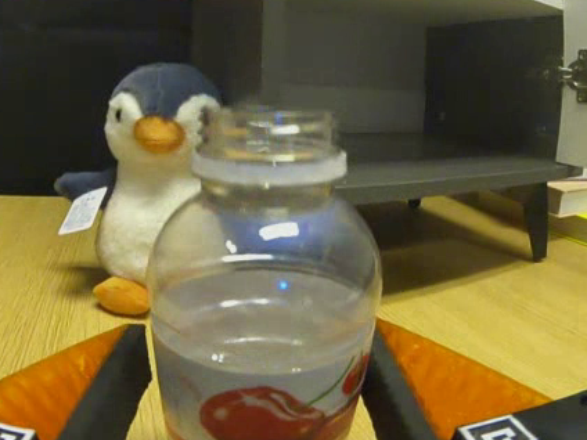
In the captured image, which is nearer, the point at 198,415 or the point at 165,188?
the point at 198,415

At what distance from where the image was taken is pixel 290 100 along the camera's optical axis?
23.32 inches

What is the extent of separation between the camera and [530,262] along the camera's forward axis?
524mm

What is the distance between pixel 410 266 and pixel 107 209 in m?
0.348

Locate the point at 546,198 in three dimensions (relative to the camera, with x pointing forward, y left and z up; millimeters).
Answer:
(477, -306, 13)

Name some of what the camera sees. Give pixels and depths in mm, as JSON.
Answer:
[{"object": "bottle", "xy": [263, 345], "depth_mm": 107}]

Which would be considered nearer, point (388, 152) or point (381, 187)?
point (381, 187)

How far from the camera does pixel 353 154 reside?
489 millimetres

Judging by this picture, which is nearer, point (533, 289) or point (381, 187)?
point (381, 187)

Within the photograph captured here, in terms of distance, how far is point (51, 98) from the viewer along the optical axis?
2.011 ft

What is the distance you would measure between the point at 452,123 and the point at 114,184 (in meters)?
0.481

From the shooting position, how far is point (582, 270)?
1.608 feet

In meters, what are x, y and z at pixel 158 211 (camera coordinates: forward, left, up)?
(0.376, 0.117, 0.006)

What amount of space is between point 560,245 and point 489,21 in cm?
37.3

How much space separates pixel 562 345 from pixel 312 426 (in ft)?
1.107

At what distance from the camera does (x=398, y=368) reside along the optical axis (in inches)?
4.96

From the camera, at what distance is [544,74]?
17.22 inches

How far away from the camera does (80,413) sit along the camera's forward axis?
3.75 inches
